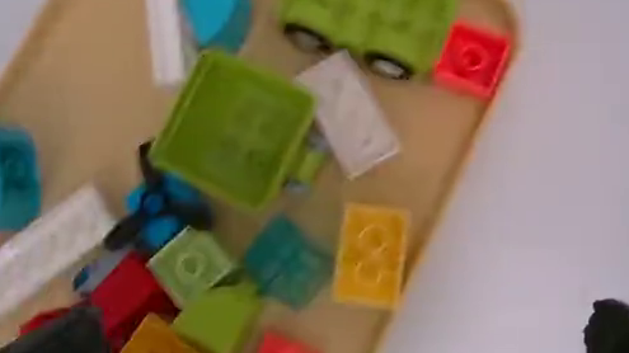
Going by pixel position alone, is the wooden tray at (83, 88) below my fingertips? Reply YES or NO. NO.
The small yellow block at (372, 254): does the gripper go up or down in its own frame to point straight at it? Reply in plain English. In the tool frame, the vertical direction toward the small yellow block at (372, 254) is down.
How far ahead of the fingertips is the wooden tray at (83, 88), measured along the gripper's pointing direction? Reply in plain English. The approach-axis offset between the TCP and the wooden tray at (83, 88) is 8.5 inches.
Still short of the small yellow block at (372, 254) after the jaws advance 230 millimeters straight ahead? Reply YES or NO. NO
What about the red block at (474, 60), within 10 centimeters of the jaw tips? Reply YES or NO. NO
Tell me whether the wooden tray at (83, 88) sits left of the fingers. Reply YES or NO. YES
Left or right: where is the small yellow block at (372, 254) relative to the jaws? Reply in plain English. For alignment with the small yellow block at (372, 254), the direction of travel is right.
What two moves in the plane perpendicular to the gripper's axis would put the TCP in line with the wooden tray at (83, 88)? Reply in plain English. The alignment correction needed for the wooden tray at (83, 88) in the end effector's frame is 6.3 inches left and 1.0 inches down.
